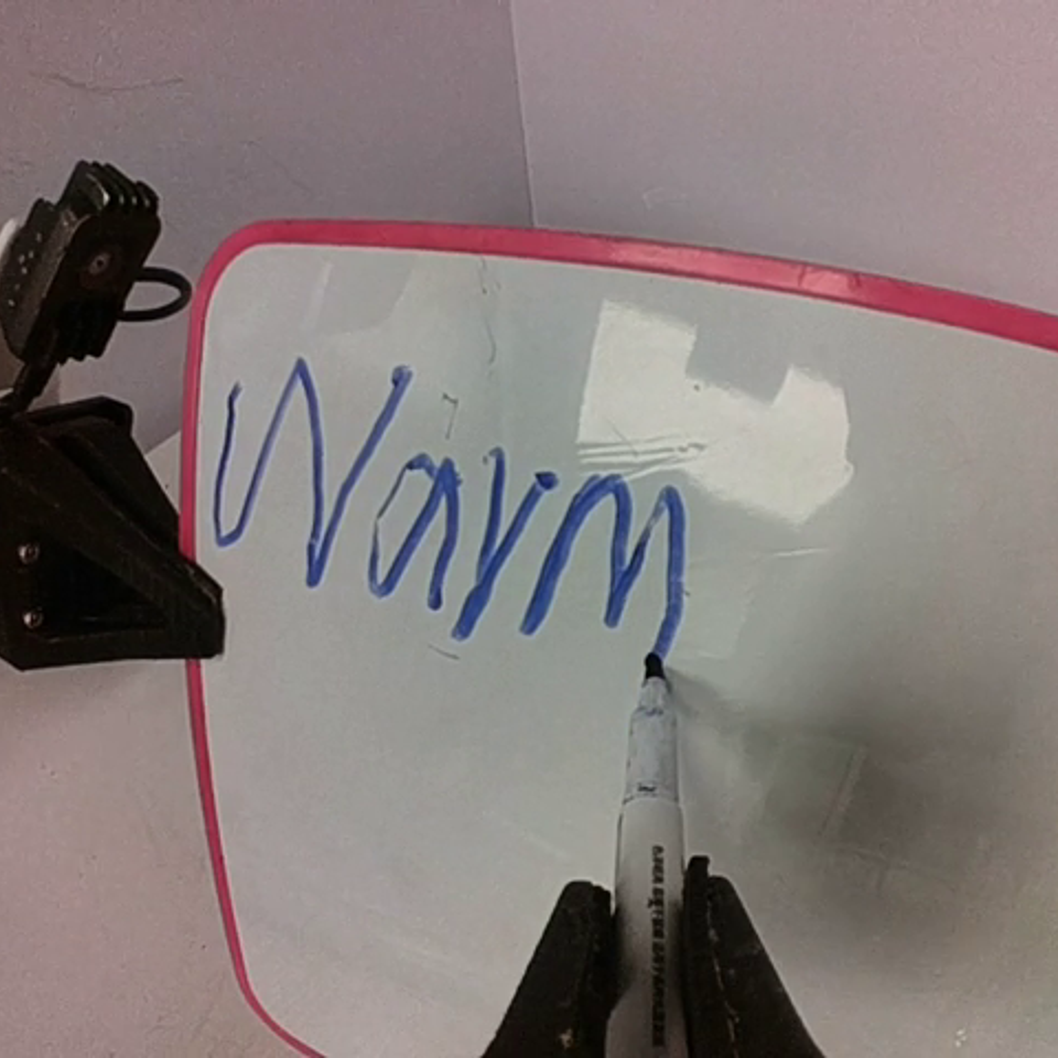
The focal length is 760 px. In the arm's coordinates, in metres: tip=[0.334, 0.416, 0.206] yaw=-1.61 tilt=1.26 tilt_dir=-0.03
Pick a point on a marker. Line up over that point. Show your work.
Marker: pixel (649, 772)
Spot straight below the gripper: (659, 908)
Gap right in the image ≈ -0.001 m
Gap up in the image ≈ 0.024 m
Image right, in the arm's axes = (cos(yaw), sin(yaw)) = (cos(-1.61), sin(-1.61)) = (-0.039, -0.999)
Image up, in the arm's axes = (-sin(yaw), cos(yaw)) = (0.999, -0.039)
Move = gap right × image right + gap up × image up = -0.001 × (-0.039, -0.999) + 0.024 × (0.999, -0.039) = (0.024, 0.000) m
New position = tip + move = (0.334, 0.416) + (0.024, 0.000) = (0.358, 0.416) m
Distance to move = √(0.024² + 0.000²) = 0.024 m
Lined up already (within 0.02 m)? 0.024 ≥ 0.02, so no
